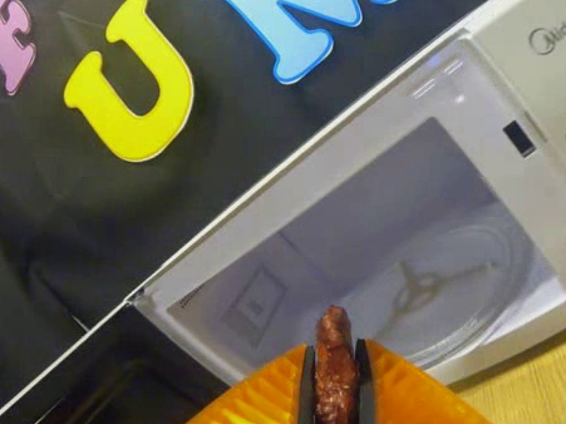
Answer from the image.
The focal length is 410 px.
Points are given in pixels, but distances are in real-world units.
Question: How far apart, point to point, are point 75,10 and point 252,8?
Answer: Approx. 46.3 centimeters

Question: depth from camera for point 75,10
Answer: Approx. 74.8 centimeters

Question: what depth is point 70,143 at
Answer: Approx. 85.1 centimeters

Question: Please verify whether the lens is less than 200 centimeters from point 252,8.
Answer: Yes

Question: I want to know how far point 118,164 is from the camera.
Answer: Approx. 82.1 centimeters

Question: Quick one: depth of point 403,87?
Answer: Approx. 18.5 centimeters

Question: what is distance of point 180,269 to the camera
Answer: Approx. 28.5 centimeters

